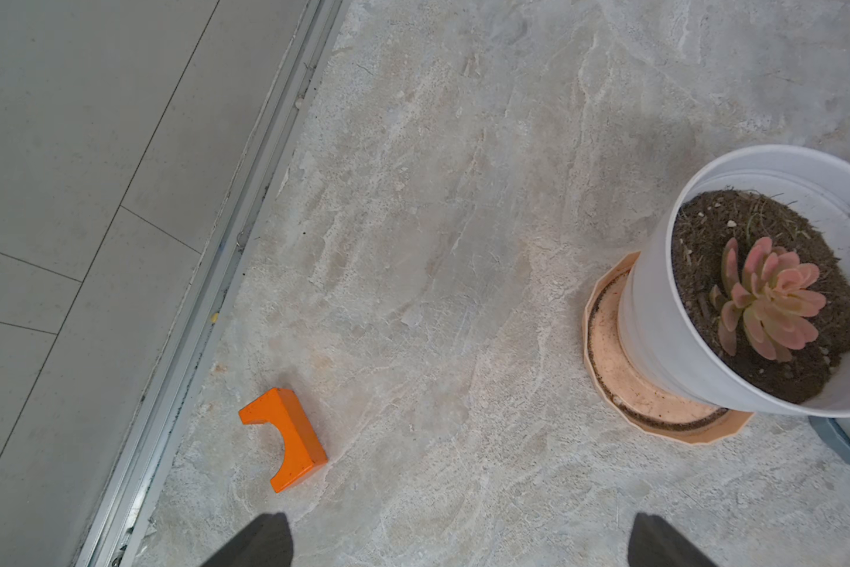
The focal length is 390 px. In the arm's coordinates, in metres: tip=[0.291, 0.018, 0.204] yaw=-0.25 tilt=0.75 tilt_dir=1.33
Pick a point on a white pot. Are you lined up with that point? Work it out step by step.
White pot: at (674, 350)
Going straight down, the gripper lands at: (464, 459)
Gap right in the picture ≈ 0.111 m
Gap up in the picture ≈ 0.056 m
Picture right, in the arm's axes = (cos(yaw), sin(yaw)) = (cos(-0.25), sin(-0.25)) = (0.969, -0.247)
Picture up, in the arm's axes = (-sin(yaw), cos(yaw)) = (0.247, 0.969)
Move = gap right × picture right + gap up × picture up = 0.111 × (0.969, -0.247) + 0.056 × (0.247, 0.969) = (0.121, 0.027) m
Goal = tip + move = (0.291, 0.018) + (0.121, 0.027) = (0.412, 0.045) m
Distance to move = √(0.121² + 0.027²) = 0.124 m
Lined up (within 0.02 m)? 0.124 ≥ 0.02, so no
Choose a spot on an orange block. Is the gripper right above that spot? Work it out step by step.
Orange block: at (287, 439)
Going straight down, the gripper lands at: (464, 459)
Gap right in the picture ≈ -0.117 m
Gap up in the picture ≈ 0.014 m
Picture right, in the arm's axes = (cos(yaw), sin(yaw)) = (cos(-0.25), sin(-0.25)) = (0.969, -0.247)
Picture up, in the arm's axes = (-sin(yaw), cos(yaw)) = (0.247, 0.969)
Move = gap right × picture right + gap up × picture up = -0.117 × (0.969, -0.247) + 0.014 × (0.247, 0.969) = (-0.110, 0.042) m
Goal = tip + move = (0.291, 0.018) + (-0.110, 0.042) = (0.181, 0.060) m
Distance to move = √((-0.110)² + 0.042²) = 0.118 m
Lined up (within 0.02 m)? 0.118 ≥ 0.02, so no
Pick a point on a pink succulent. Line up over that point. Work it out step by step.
Pink succulent: at (769, 296)
Going straight down, the gripper lands at: (464, 459)
Gap right in the picture ≈ 0.162 m
Gap up in the picture ≈ 0.083 m
Picture right, in the arm's axes = (cos(yaw), sin(yaw)) = (cos(-0.25), sin(-0.25)) = (0.969, -0.247)
Picture up, in the arm's axes = (-sin(yaw), cos(yaw)) = (0.247, 0.969)
Move = gap right × picture right + gap up × picture up = 0.162 × (0.969, -0.247) + 0.083 × (0.247, 0.969) = (0.177, 0.040) m
Goal = tip + move = (0.291, 0.018) + (0.177, 0.040) = (0.468, 0.058) m
Distance to move = √(0.177² + 0.040²) = 0.181 m
Lined up already (within 0.02 m)? 0.181 ≥ 0.02, so no
